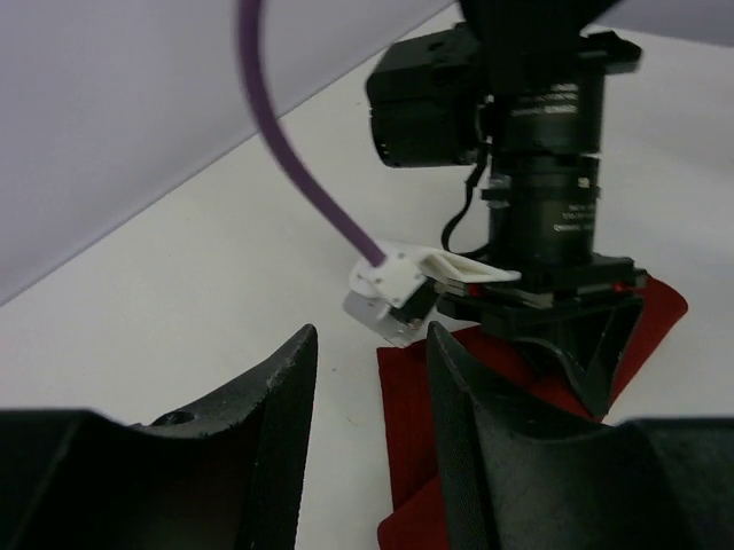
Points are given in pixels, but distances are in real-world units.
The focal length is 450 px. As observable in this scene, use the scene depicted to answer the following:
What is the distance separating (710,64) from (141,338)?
0.655 meters

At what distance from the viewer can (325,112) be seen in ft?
1.952

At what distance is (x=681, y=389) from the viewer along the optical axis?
0.955ft

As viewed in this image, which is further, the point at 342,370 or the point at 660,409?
the point at 342,370

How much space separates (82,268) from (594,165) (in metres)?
0.527

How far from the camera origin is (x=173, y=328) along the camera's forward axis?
1.378 ft

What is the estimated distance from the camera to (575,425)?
69 mm

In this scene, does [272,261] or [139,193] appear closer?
[272,261]

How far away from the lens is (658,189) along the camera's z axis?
1.294 ft

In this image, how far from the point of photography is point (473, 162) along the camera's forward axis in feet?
0.814

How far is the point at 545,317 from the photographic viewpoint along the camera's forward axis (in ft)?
0.712

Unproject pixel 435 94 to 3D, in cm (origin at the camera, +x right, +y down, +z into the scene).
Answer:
(3.1, -9.2, 22.5)

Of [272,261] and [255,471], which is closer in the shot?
[255,471]

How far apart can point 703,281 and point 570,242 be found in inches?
7.29

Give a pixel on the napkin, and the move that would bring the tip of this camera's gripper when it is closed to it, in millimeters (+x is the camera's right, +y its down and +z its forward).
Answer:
(407, 413), offset (26, 79, 172)

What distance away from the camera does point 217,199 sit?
0.529 meters

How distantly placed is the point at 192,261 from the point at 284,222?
0.347ft

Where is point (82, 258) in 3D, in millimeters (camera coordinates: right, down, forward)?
(-338, -22, 517)
